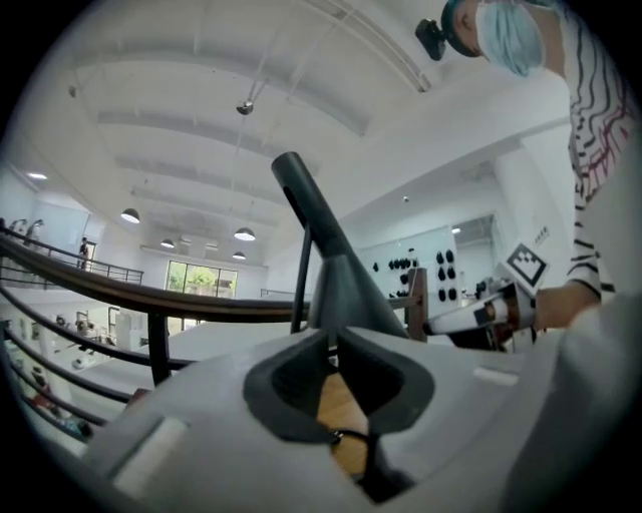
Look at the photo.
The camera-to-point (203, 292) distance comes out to six hundred thirty-two centimetres.
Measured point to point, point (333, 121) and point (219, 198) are four hundred thirty-one centimetres apart.
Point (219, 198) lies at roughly four hundred twenty-six centimetres from the camera.
